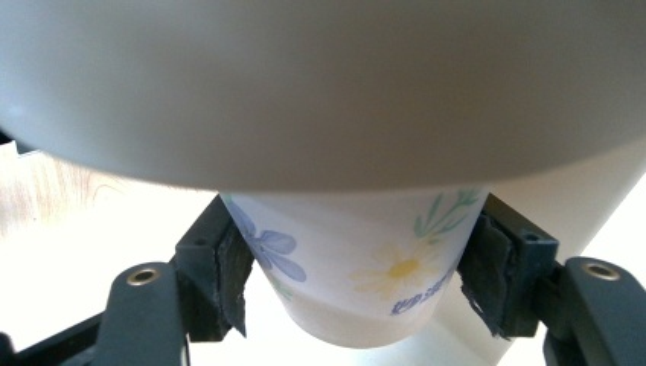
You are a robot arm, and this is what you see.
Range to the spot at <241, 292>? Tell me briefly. The spot at <241, 292> lies at roughly 8 cm from the camera.
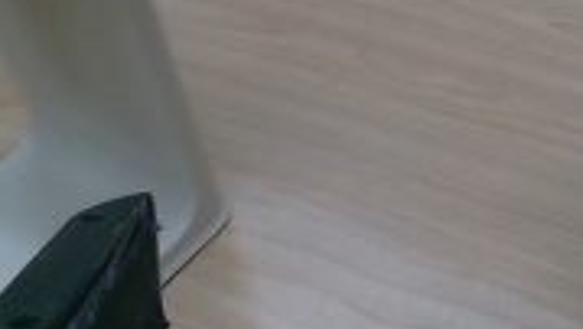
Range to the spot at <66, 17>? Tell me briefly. The spot at <66, 17> lies at roughly 23 cm from the camera.
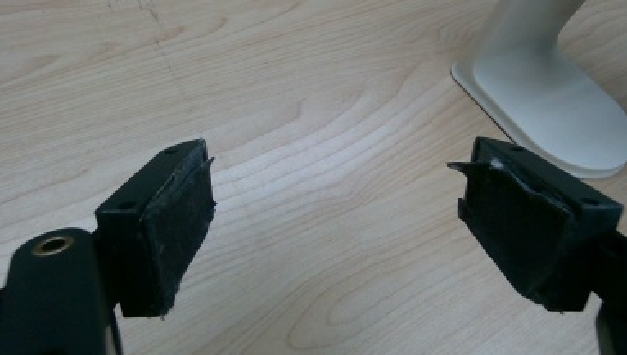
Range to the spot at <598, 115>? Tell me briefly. The spot at <598, 115> lies at roughly 26 cm from the camera.
